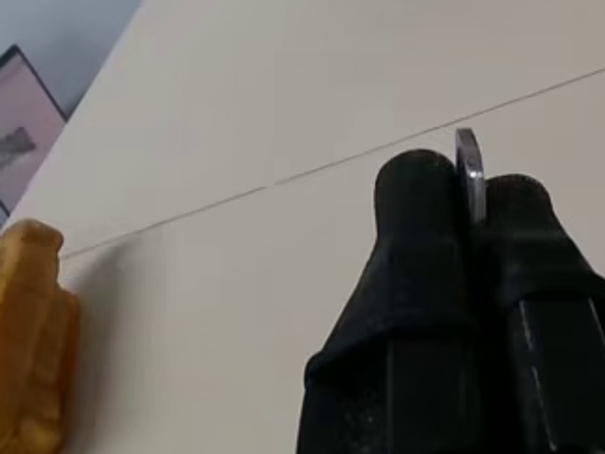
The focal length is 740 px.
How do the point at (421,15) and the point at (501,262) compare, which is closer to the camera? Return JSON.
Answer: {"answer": "point at (501,262)"}
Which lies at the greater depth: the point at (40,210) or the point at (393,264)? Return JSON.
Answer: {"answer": "point at (40,210)"}
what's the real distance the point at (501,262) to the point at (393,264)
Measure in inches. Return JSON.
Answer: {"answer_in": 0.4}
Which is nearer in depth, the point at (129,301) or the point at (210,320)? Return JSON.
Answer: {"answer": "point at (210,320)"}
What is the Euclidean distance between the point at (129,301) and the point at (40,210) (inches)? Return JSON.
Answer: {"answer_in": 10.9}
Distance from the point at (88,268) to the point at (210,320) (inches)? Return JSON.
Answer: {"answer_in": 6.4}
